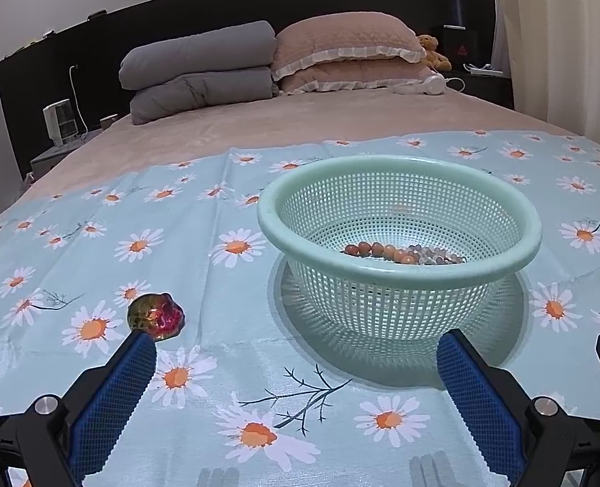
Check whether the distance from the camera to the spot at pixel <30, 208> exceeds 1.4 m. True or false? False
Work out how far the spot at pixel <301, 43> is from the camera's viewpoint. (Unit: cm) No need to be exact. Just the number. 125
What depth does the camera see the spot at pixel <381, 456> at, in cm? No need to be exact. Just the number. 16
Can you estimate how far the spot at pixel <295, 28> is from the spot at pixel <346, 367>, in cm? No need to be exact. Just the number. 148
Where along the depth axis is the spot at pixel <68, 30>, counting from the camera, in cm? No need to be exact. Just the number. 130
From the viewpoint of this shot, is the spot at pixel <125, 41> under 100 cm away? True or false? False
